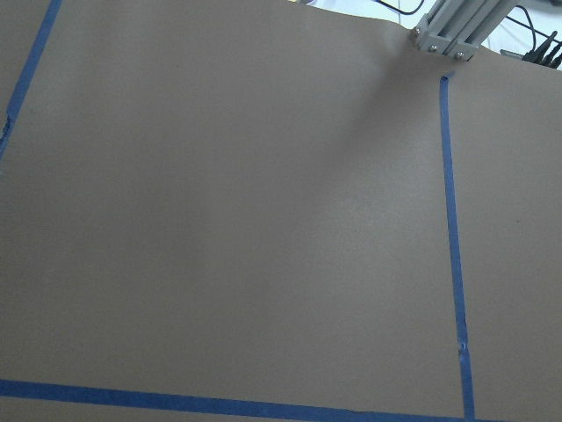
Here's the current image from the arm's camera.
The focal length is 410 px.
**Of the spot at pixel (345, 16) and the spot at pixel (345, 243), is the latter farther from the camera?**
Nope

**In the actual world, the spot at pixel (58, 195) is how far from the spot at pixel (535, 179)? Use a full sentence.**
As the crow flies, the spot at pixel (58, 195) to the spot at pixel (535, 179) is 45.5 centimeters.

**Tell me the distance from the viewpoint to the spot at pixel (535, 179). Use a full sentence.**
The spot at pixel (535, 179) is at a depth of 42.9 centimeters.

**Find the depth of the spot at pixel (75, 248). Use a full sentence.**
Seen from the camera, the spot at pixel (75, 248) lies at a depth of 30.7 centimeters.

